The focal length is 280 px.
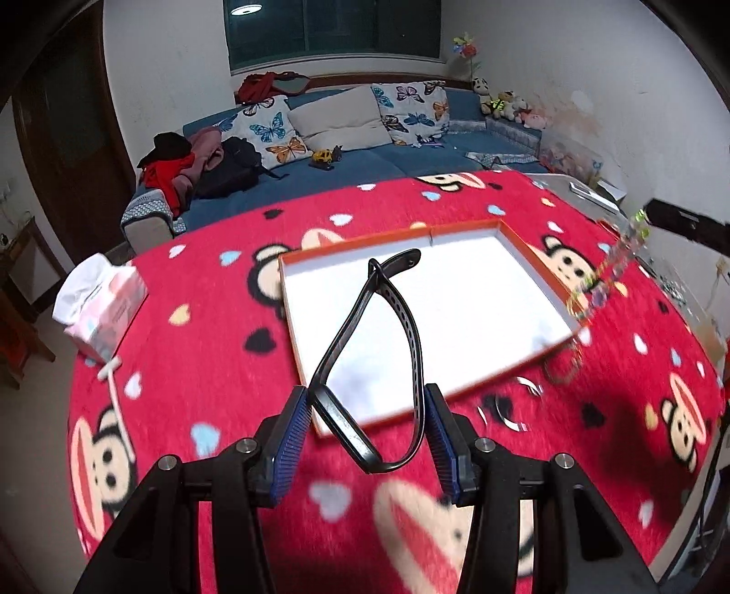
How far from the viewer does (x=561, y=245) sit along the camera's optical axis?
1.192 ft

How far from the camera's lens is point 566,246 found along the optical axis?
1.185 feet

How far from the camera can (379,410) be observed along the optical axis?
0.723 feet

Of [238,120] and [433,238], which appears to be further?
[238,120]

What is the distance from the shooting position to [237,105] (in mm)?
1279

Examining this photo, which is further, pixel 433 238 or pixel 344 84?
pixel 344 84

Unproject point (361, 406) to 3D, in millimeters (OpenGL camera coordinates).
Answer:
(-4, -72, -222)

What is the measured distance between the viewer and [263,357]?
25.1cm

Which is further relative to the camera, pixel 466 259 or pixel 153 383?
pixel 466 259

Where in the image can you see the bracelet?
(612, 270)

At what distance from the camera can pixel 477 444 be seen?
0.273 feet

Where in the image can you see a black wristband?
(409,322)

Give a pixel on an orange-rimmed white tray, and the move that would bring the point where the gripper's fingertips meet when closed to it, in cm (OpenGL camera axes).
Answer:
[356, 245], offset (-1.0, 11.7, -18.0)

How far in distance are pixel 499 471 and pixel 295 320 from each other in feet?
0.774

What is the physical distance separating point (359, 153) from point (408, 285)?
4.724ft

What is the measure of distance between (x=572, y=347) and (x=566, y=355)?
1.8 centimetres

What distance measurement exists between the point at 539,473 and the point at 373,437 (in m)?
0.156

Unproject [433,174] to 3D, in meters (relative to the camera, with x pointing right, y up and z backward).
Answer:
(0.342, 0.728, -1.264)

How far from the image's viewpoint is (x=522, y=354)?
0.251 m

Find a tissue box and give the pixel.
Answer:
[103, 306]

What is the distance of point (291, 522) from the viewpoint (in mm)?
163
